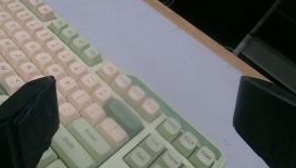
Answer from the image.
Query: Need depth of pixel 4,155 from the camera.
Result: 2.4 inches
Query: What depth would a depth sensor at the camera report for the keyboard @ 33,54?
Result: 8.8 inches
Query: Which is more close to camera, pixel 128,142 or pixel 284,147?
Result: Pixel 284,147
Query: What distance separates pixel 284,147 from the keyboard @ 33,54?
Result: 8.6 inches
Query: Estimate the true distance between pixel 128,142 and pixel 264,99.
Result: 5.3 inches
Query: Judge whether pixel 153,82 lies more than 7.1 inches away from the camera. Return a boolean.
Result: True
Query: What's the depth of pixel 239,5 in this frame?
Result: 63.9 inches
